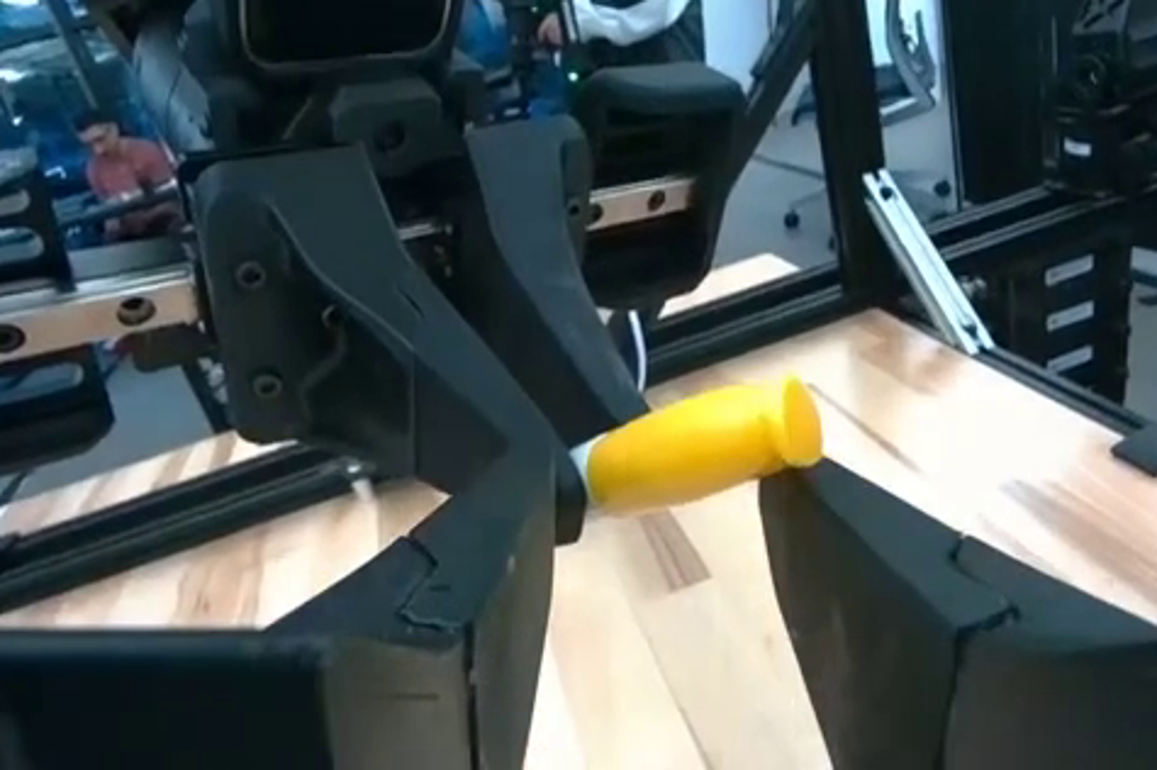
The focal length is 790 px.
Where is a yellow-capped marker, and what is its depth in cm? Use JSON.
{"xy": [736, 432], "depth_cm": 8.7}
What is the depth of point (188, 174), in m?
0.153
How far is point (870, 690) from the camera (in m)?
0.075
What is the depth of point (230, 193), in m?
0.134
